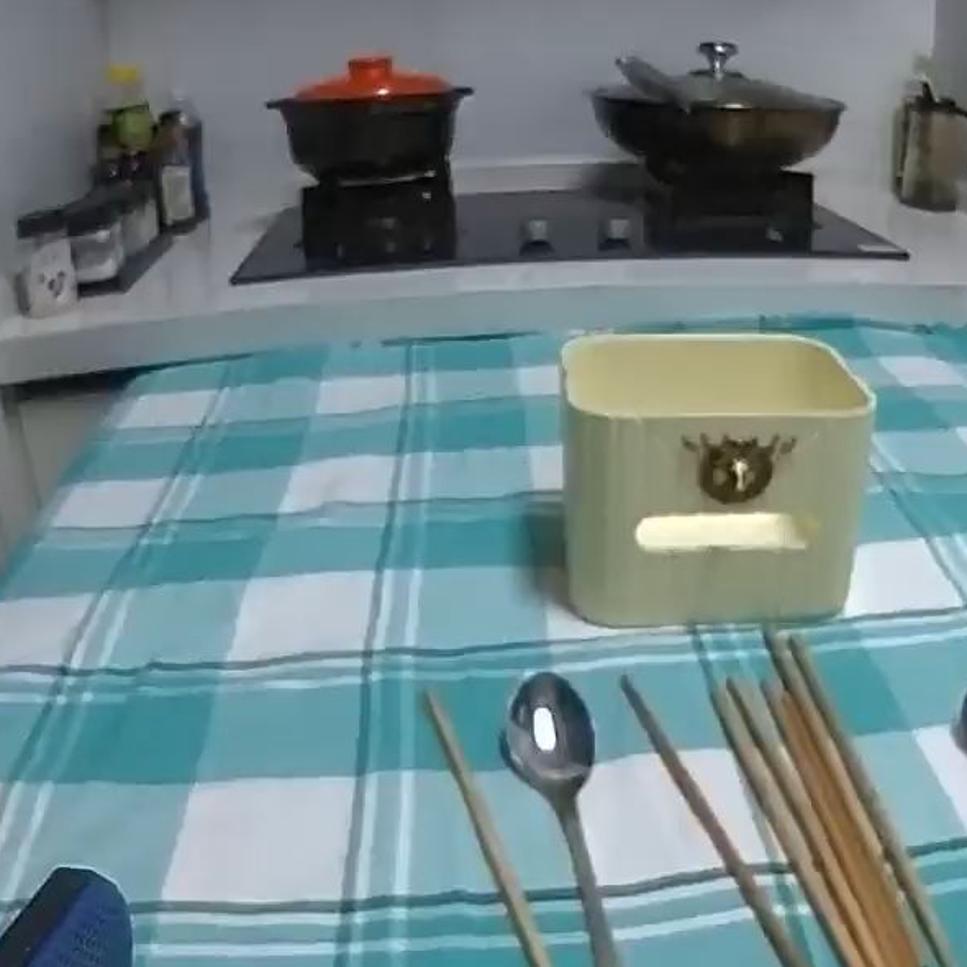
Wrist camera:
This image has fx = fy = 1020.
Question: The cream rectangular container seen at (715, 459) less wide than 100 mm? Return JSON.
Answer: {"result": false}

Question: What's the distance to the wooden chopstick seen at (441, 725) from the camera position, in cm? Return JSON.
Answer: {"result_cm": 47.4}

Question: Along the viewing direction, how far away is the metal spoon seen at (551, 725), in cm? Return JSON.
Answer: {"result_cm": 44.6}

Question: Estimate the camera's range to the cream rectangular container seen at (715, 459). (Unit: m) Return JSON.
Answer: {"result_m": 0.491}

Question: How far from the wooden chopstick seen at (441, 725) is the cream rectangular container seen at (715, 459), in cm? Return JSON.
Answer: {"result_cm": 18.5}

